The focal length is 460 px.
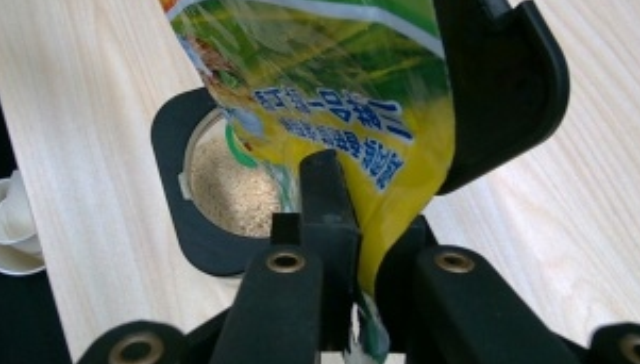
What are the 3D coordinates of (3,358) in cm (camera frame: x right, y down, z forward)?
(-21.7, 12.1, 31.2)

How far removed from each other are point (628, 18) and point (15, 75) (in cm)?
39.3

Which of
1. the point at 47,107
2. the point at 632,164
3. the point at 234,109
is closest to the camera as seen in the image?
the point at 234,109

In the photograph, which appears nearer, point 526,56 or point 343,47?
point 343,47

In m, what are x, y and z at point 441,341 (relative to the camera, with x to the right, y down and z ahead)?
(0.017, 0.022, 0.066)

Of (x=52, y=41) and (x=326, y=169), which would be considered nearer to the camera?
(x=326, y=169)

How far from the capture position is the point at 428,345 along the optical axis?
0.242 feet

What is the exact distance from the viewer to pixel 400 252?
8.2cm

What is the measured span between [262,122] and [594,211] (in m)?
0.23

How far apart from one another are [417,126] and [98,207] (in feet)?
0.72

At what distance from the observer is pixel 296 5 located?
0.07 m

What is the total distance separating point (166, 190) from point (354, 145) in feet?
0.33

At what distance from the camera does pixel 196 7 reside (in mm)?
99

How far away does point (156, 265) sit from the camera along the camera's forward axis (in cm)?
24.0

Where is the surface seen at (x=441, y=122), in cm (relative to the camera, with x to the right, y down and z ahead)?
(1.8, -0.9, 7.0)

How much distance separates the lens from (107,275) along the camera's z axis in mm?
236

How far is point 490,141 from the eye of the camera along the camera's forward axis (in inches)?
5.06

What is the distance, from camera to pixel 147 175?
0.25 meters

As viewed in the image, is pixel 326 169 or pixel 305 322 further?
pixel 326 169

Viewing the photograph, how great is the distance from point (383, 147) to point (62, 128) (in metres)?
0.23

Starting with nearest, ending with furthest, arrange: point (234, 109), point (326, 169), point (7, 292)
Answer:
point (326, 169) → point (234, 109) → point (7, 292)

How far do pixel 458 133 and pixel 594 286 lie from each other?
0.593 feet

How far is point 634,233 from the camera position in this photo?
274mm
